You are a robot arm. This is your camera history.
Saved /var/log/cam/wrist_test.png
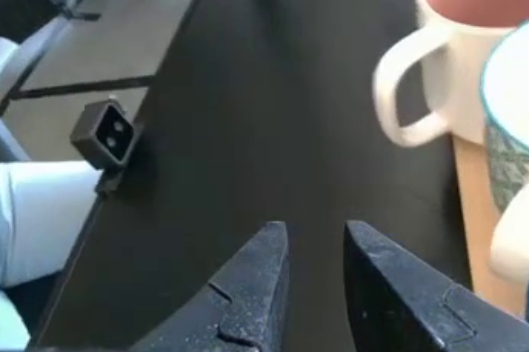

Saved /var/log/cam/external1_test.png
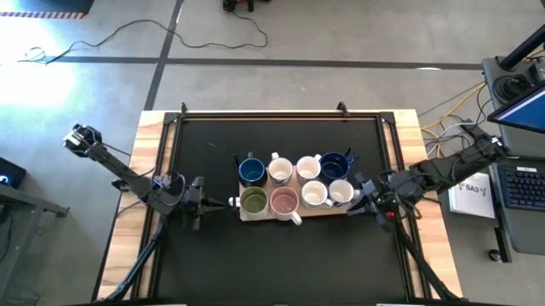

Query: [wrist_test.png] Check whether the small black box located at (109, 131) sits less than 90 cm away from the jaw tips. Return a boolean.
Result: True
